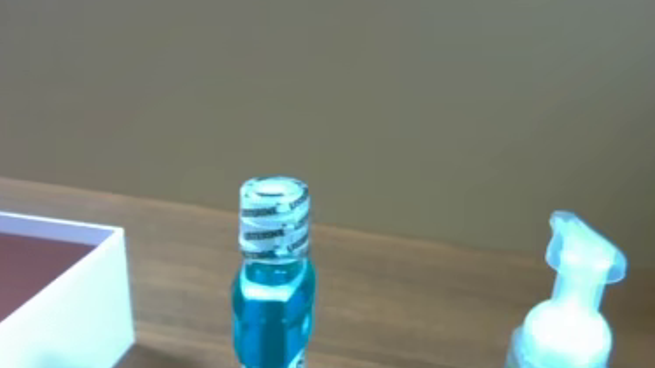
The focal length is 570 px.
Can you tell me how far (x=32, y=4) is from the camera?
644 millimetres

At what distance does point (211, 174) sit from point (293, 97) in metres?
0.134

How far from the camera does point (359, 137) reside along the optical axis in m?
0.605

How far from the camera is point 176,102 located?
64.3 centimetres

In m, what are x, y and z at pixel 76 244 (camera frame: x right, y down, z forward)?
(-0.166, 0.042, 0.409)

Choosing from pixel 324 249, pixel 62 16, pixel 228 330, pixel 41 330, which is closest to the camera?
pixel 41 330

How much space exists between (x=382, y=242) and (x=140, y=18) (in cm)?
33.5

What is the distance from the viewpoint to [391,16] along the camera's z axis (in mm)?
557

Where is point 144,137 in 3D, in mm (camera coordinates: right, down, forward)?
(-196, -49, 666)

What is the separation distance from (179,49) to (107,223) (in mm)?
193

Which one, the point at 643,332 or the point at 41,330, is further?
the point at 643,332

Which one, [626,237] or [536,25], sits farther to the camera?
[626,237]

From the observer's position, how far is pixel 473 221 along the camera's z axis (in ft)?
1.987

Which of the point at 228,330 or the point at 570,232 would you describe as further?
the point at 228,330

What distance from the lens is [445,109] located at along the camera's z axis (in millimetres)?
572

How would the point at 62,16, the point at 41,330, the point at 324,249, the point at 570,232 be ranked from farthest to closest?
the point at 62,16, the point at 324,249, the point at 41,330, the point at 570,232

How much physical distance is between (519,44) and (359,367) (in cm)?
33.5

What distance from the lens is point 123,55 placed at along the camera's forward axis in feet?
2.096

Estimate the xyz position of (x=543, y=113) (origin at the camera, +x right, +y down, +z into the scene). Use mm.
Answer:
(217, -71, 548)

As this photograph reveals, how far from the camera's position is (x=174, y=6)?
1.993 ft

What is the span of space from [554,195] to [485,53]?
0.165 metres

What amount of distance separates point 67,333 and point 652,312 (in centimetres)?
48.5

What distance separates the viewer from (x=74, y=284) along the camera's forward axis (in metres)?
0.350
